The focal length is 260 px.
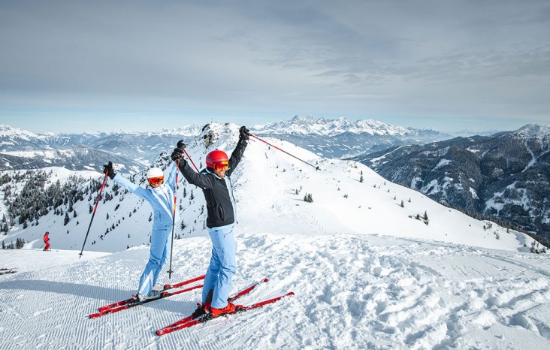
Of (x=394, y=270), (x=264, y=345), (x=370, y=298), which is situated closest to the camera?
(x=264, y=345)

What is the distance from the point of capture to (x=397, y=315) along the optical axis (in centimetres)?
527

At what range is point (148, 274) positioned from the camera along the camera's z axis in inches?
261

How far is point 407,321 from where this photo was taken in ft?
16.8

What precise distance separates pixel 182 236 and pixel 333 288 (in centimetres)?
2486

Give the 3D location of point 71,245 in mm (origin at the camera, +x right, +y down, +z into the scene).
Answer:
(-49109, 16975, 62156)

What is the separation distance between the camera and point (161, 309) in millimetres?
6309

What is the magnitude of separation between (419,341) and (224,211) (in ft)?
14.0

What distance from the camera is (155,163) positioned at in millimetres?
71562

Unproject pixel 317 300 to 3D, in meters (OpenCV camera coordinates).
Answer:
(1.04, 3.08, 6.32)

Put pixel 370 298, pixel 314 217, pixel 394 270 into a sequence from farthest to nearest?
pixel 314 217
pixel 394 270
pixel 370 298

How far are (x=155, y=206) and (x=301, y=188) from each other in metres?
29.9

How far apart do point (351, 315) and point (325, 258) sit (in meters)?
3.55

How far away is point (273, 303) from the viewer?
20.5 feet

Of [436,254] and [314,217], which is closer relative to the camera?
[436,254]

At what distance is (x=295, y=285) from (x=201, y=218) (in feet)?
92.2

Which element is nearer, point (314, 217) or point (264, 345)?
point (264, 345)

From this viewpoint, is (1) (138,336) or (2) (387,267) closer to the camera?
(1) (138,336)

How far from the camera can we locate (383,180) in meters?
51.6

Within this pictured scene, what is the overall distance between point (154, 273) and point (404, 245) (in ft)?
29.9

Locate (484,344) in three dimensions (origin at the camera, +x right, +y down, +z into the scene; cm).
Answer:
(353, 286, 434)

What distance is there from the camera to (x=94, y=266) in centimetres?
1034

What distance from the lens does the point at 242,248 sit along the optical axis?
11.4 meters
